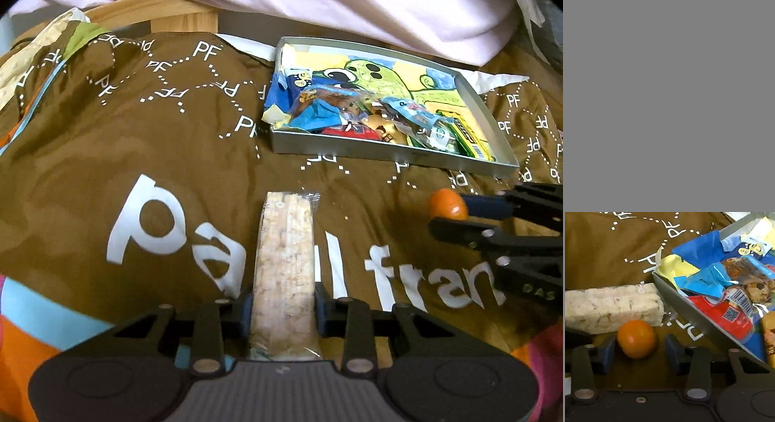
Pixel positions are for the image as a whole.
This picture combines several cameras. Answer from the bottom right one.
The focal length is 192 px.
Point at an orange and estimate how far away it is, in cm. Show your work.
Position in the image: (636, 339)
Edges: (627, 321), (647, 356)
Span in pixels = sqrt((647 - 627)^2 + (356 - 321)^2) = 40 px
True span: about 3.3 cm
Distance from the camera = focal length * true span / span in pixels = 192 * 3.3 / 40 = 15.8 cm
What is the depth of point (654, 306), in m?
0.173
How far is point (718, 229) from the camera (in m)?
0.281
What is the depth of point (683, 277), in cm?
19.3
